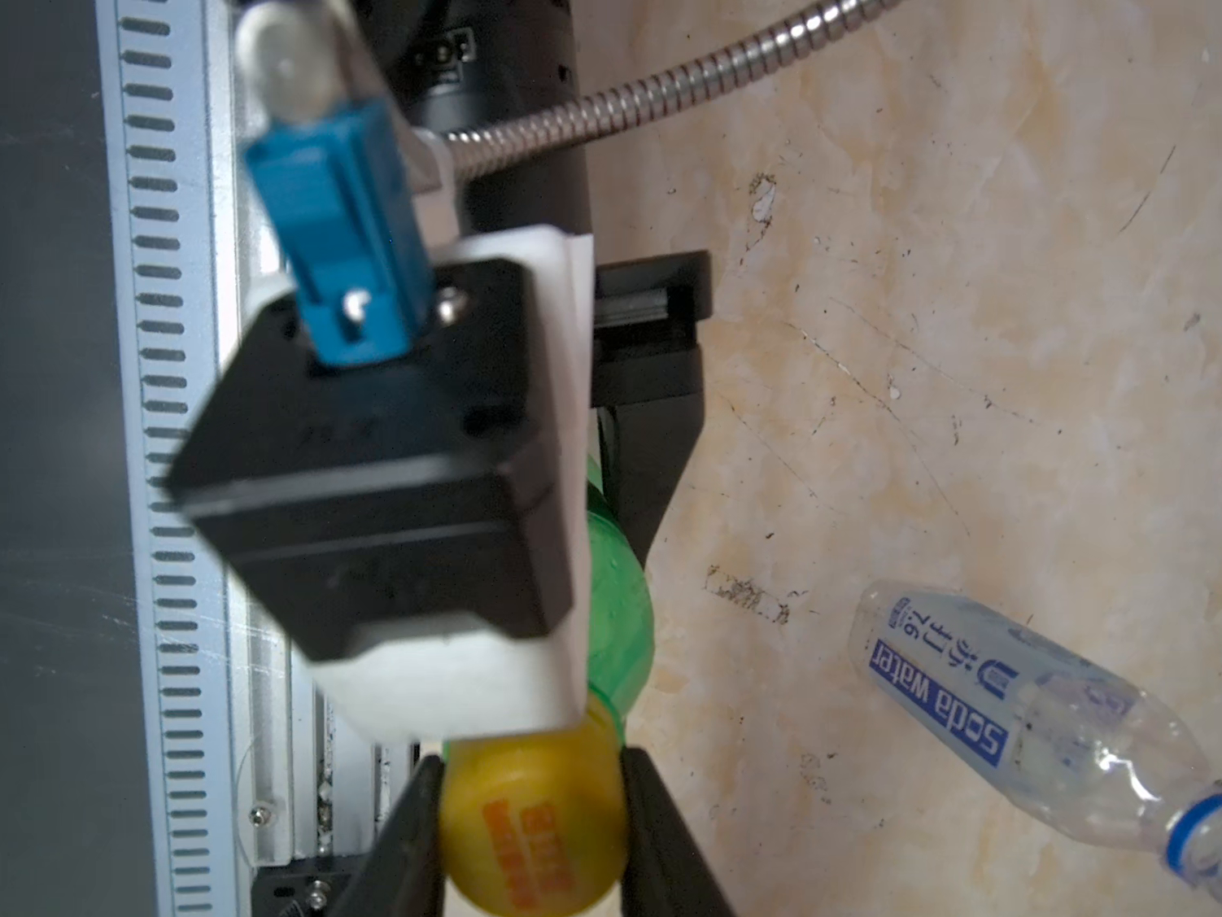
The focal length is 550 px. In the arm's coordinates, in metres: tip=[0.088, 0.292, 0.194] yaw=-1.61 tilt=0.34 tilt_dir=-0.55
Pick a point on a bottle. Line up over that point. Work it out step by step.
Bottle: at (617, 609)
Where the gripper would land: (537, 792)
Error right in the picture ≈ 0.025 m
Error up in the picture ≈ 0.017 m
Picture right, in the arm's axes = (cos(yaw), sin(yaw)) = (cos(-1.61), sin(-1.61)) = (-0.039, -0.999)
Picture up, in the arm's axes = (-sin(yaw), cos(yaw)) = (0.999, -0.039)
Move = error right * picture right + error up * picture up = 0.025 * (-0.039, -0.999) + 0.017 * (0.999, -0.039) = (0.016, -0.026) m
Target = tip + move = (0.088, 0.292) + (0.016, -0.026) = (0.104, 0.266) m
Length of the move = sqrt(0.016^2 + (-0.026)^2) = 0.031 m
Lined up already (within 0.02 m)? 0.031 >= 0.02, so no
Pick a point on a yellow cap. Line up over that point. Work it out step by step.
Yellow cap: at (534, 832)
Where the gripper would land: (537, 792)
Error right in the picture ≈ -0.003 m
Error up in the picture ≈ 0.007 m (measured in the arm's xy plane; from this camera angle, the point appears below the landing spot)
Picture right, in the arm's axes = (cos(yaw), sin(yaw)) = (cos(-1.61), sin(-1.61)) = (-0.039, -0.999)
Picture up, in the arm's axes = (-sin(yaw), cos(yaw)) = (0.999, -0.039)
Move = error right * picture right + error up * picture up = -0.003 * (-0.039, -0.999) + 0.007 * (0.999, -0.039) = (0.007, 0.003) m
Target = tip + move = (0.088, 0.292) + (0.007, 0.003) = (0.095, 0.295) m
Length of the move = sqrt(0.007^2 + 0.003^2) = 0.008 m
Lined up already (within 0.02 m)? 0.008 < 0.02, so yes
